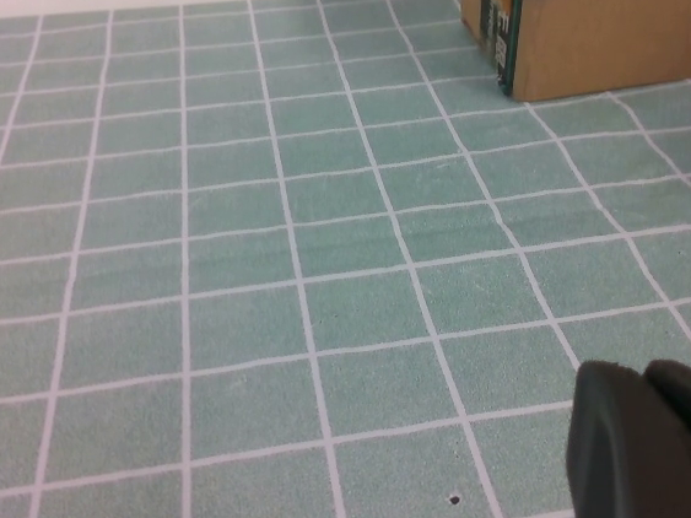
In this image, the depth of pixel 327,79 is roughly 465 mm.
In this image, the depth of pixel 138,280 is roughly 329 mm.
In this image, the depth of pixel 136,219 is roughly 364 mm.
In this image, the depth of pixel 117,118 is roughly 438 mm.
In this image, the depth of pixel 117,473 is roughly 254 mm.
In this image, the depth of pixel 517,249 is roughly 333 mm.
